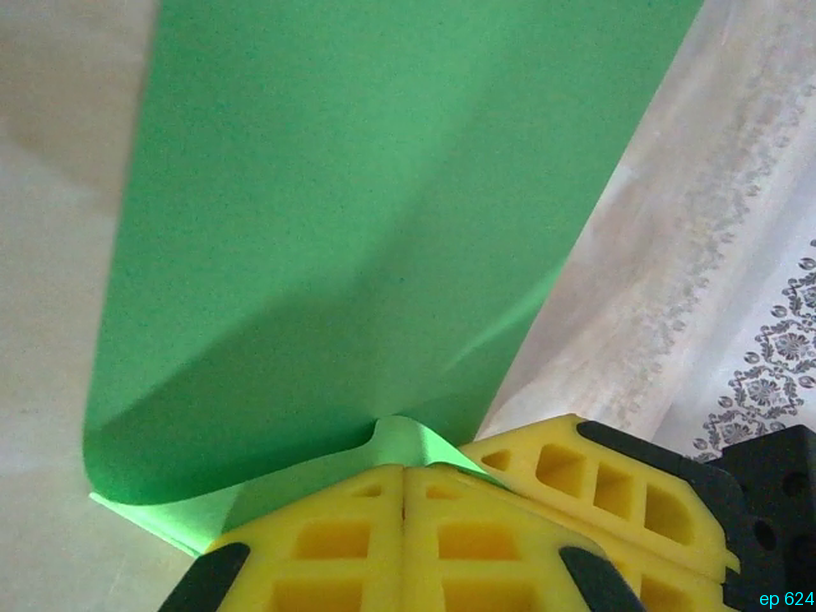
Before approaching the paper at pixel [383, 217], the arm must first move 3mm left and 52mm up.
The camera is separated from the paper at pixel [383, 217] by 75mm.
